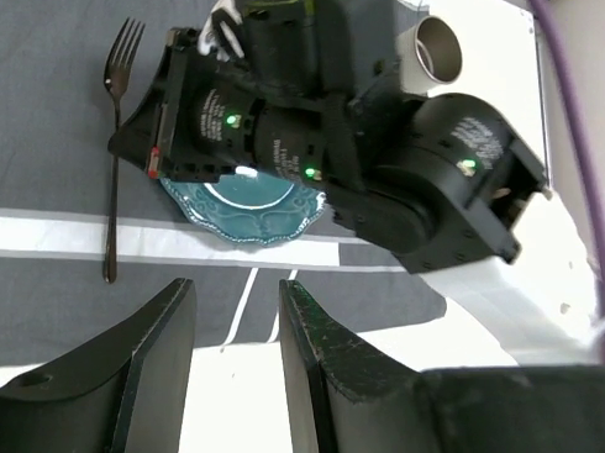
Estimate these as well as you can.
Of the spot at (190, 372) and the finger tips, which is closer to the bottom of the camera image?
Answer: the spot at (190, 372)
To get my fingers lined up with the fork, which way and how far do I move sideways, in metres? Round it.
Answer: left: 0.10 metres
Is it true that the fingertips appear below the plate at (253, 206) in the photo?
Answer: yes
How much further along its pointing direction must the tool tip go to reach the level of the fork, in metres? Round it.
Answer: 0.33 metres
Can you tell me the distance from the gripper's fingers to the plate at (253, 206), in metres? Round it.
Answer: 0.33 metres
